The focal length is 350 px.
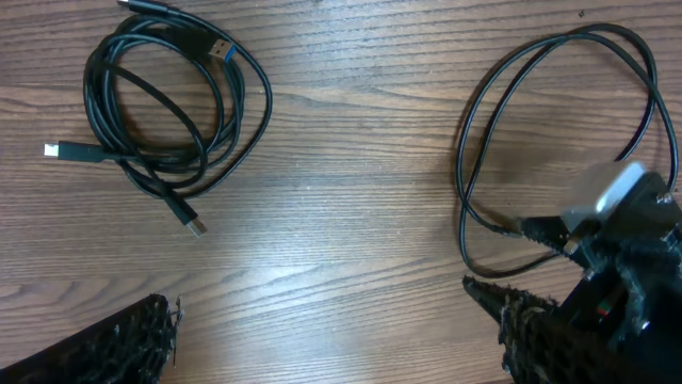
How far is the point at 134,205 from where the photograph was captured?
281mm

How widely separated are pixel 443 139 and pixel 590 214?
0.144 metres

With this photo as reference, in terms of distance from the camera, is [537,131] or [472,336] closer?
[537,131]

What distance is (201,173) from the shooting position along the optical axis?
0.834ft

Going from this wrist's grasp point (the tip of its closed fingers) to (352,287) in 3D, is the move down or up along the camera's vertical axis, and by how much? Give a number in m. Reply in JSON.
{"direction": "down", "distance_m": 0.061}

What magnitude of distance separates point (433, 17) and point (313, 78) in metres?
0.102

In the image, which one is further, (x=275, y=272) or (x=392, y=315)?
(x=392, y=315)

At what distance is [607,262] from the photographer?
0.192 meters

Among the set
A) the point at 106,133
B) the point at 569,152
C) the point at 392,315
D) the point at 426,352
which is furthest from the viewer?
the point at 426,352

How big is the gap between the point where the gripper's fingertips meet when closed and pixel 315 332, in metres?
0.291

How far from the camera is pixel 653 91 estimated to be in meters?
0.311

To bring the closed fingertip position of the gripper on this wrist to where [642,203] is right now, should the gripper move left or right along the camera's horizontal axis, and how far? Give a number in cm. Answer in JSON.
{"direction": "right", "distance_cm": 15.3}

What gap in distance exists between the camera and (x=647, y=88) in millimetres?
314

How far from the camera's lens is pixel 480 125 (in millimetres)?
302

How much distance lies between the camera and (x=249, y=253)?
1.033 ft

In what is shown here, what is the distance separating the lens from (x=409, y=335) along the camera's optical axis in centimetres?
38.5

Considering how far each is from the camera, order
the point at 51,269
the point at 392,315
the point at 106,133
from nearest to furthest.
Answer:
the point at 106,133 < the point at 51,269 < the point at 392,315

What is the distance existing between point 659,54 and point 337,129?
0.963 ft

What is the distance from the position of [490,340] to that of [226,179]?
0.353 m

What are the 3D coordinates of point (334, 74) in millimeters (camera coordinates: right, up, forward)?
(-6, 91, 267)

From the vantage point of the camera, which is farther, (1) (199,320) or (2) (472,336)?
(2) (472,336)

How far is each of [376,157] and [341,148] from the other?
32 millimetres

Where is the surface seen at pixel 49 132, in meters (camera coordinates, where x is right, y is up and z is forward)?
(-0.214, 0.044, 0.250)

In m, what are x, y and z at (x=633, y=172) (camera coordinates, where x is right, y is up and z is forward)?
(0.149, 0.010, 0.175)

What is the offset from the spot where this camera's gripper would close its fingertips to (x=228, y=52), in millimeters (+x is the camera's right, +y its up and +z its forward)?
(-69, 119, 116)

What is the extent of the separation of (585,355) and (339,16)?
0.821 feet

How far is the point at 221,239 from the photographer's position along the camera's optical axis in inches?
11.99
